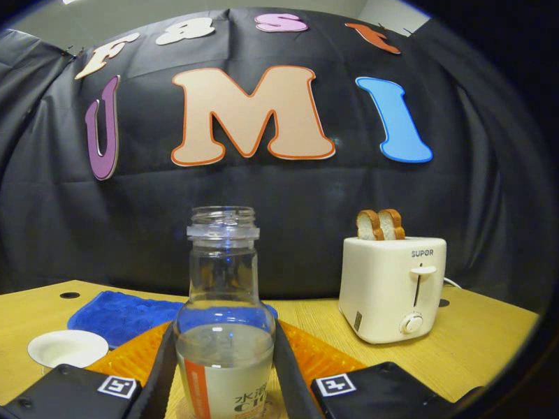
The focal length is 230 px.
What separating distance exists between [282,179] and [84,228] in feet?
1.86

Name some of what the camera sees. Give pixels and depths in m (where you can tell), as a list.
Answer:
- clear water bottle (224,363)
- white toaster (393,288): 0.253 m

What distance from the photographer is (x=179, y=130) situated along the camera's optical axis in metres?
0.48

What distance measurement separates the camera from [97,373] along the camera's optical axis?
0.04m

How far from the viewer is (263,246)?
0.48 m

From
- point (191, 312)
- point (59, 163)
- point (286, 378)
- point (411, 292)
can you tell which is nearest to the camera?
point (286, 378)

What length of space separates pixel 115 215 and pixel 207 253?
55.5 centimetres

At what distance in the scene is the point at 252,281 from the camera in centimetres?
11.1

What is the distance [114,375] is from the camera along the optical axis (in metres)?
0.05

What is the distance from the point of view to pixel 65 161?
0.45m

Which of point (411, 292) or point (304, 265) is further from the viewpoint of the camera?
point (304, 265)

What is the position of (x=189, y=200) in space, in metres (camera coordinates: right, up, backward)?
(-0.206, 0.027, -0.481)

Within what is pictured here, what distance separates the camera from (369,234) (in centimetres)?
35.9

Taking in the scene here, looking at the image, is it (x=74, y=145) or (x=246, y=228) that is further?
(x=74, y=145)

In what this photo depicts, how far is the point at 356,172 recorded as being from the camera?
1.607 ft

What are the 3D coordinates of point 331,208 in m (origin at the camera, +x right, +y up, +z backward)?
(0.116, 0.004, -0.487)

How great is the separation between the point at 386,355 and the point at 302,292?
0.29 metres

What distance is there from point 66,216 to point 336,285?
77.8 cm
